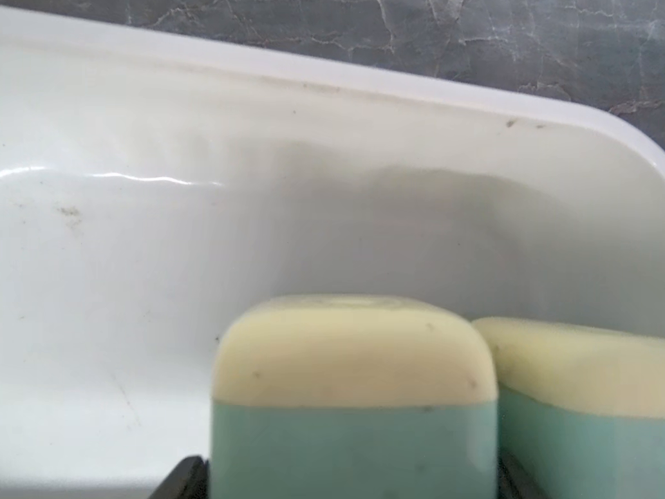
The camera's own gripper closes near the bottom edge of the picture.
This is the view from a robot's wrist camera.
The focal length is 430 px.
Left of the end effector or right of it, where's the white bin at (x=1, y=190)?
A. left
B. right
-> A
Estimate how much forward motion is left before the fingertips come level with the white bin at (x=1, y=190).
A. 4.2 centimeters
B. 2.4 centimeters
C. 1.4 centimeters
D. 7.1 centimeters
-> D
